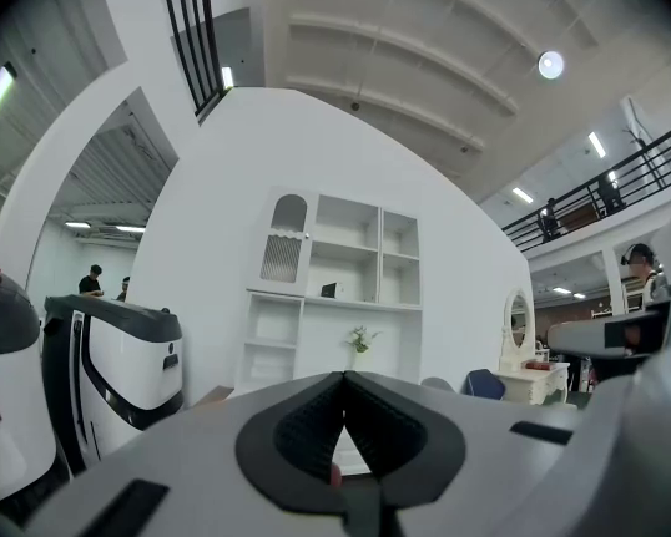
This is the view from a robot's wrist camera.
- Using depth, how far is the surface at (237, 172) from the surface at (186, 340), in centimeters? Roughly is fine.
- Close to 125 cm.
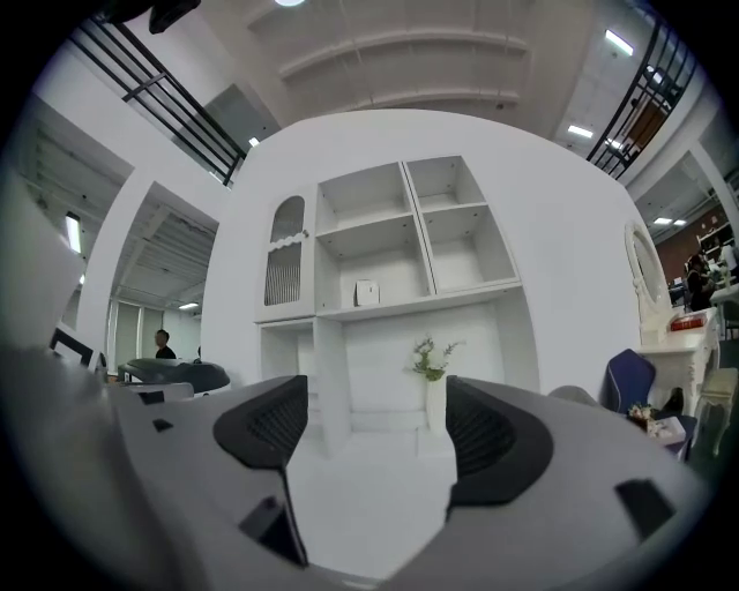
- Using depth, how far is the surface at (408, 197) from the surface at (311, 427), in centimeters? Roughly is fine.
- Close to 110 cm.
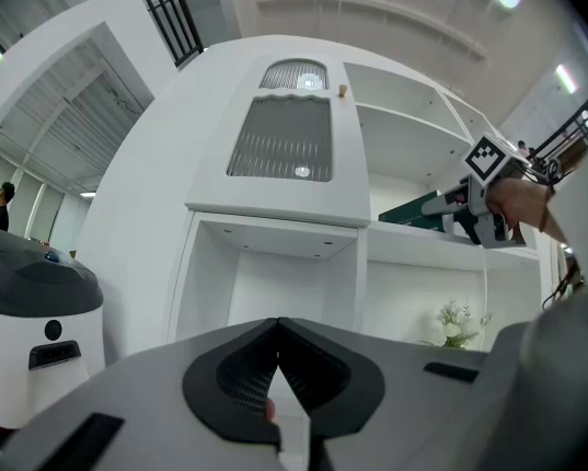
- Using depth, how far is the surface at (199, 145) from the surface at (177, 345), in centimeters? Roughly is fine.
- Close to 75 cm.
